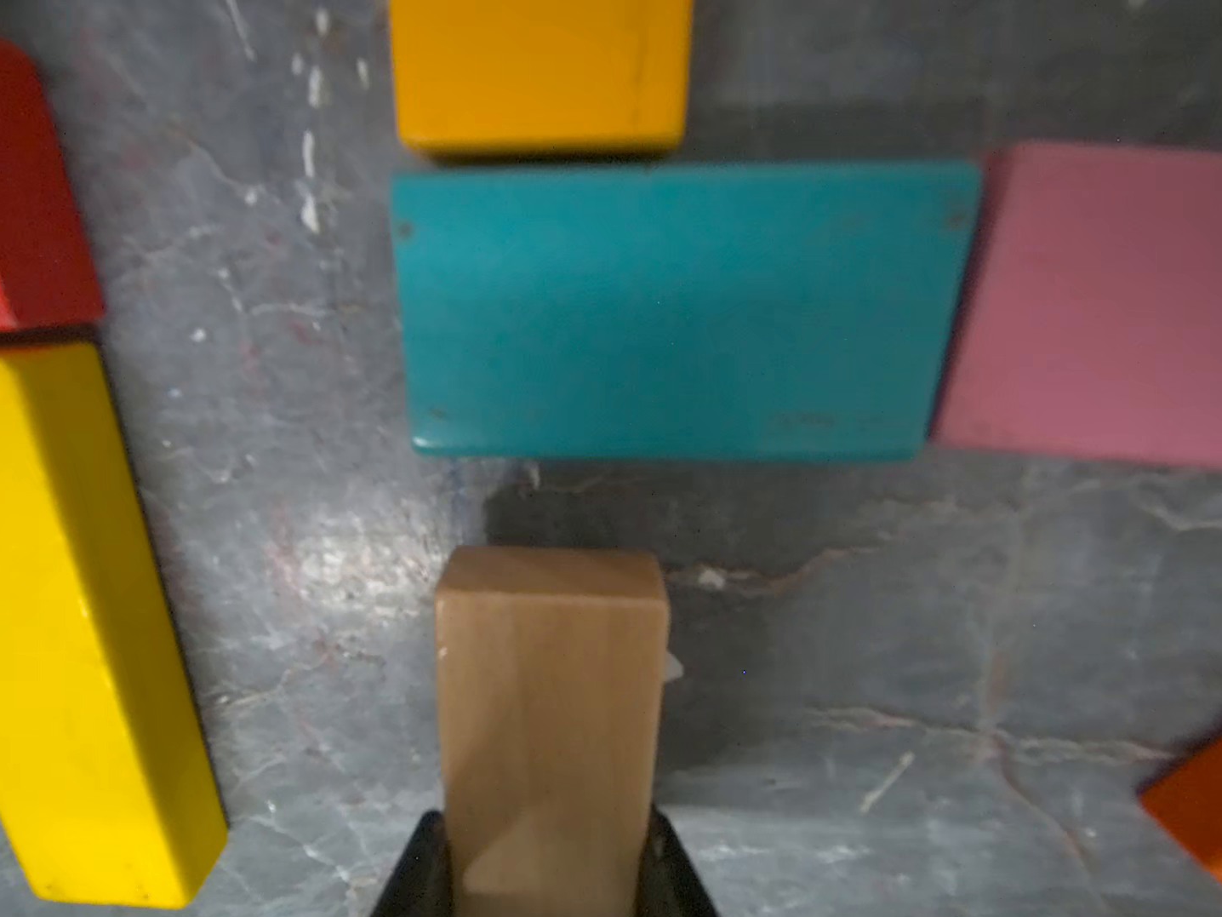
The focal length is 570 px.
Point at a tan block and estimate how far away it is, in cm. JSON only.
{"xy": [550, 673], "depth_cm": 7.5}
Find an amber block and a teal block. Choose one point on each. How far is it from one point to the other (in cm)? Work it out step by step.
Amber block: pixel (535, 71), depth ≈ 5.6 cm
Teal block: pixel (678, 311), depth ≈ 6.2 cm
Difference across the image ≈ 2.5 cm
Depth difference = 6.2 − 5.6 = 0.6 cm
Distance = √(difference across the image² + depth difference²) = √(2.5² + 0.6²) = 2.6 cm
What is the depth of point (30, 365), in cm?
7.2
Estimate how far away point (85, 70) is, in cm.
7.1
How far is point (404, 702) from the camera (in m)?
0.102
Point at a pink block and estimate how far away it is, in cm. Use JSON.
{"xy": [1183, 311], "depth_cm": 6.0}
